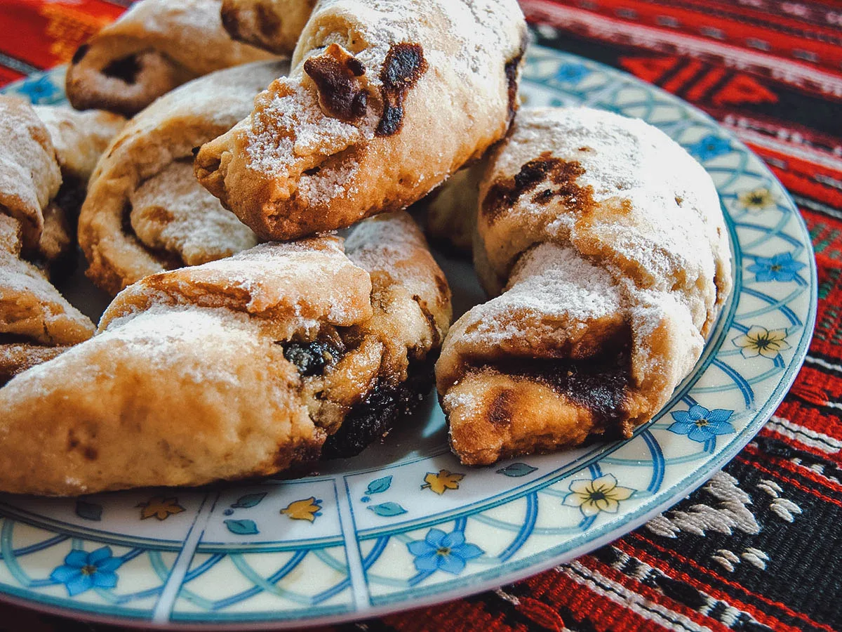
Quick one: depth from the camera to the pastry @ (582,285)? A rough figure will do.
Approx. 10 in.

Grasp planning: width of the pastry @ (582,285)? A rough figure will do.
Approx. 2 in.

